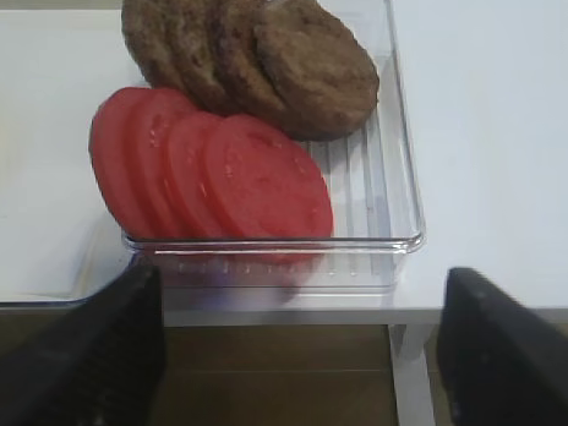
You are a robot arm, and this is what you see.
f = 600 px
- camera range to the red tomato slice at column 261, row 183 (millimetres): 294
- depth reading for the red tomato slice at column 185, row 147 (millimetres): 277
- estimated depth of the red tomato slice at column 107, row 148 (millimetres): 256
